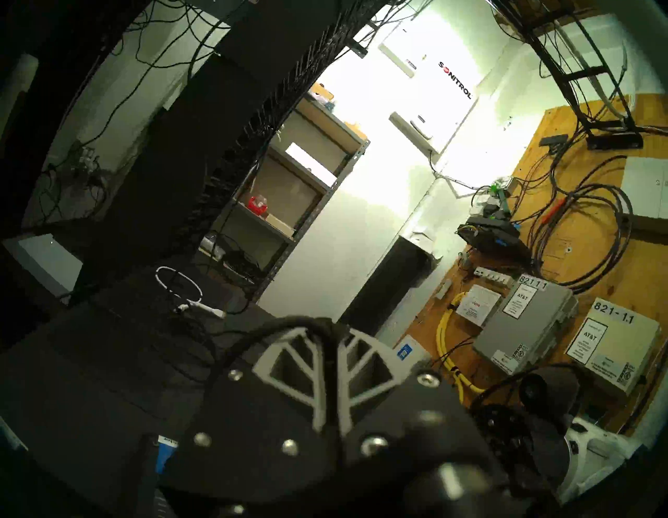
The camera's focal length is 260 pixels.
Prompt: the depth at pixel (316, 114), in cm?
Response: 148.0 centimeters

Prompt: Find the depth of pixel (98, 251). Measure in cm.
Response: 43.4 centimeters

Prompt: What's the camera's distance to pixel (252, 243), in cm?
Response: 172.6 centimeters

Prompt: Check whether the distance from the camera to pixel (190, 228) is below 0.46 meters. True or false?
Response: false

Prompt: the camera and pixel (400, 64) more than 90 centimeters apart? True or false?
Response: true

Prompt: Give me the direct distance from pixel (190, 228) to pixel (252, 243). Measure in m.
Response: 1.159 meters

